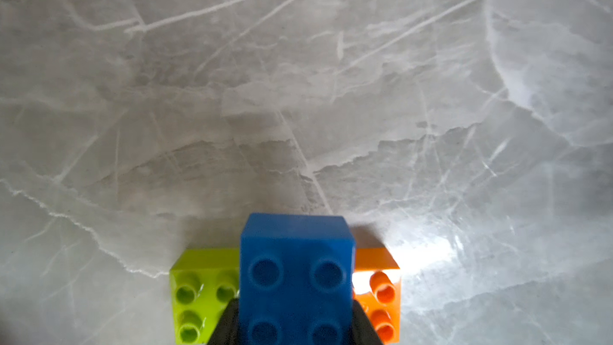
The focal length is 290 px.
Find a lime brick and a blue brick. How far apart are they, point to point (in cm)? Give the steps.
Lime brick: pixel (206, 268), depth ≈ 12.1 cm
Blue brick: pixel (295, 250), depth ≈ 8.2 cm
Offset across the image ≈ 4.1 cm
Depth offset = 12.1 − 8.2 = 3.9 cm
Distance = √(offset across the image² + depth offset²) = √(4.1² + 3.9²) = 5.7 cm
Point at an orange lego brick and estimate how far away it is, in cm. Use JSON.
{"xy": [375, 278], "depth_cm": 12.0}
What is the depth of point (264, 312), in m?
0.08
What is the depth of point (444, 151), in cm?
13.3
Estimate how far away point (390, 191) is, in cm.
13.5
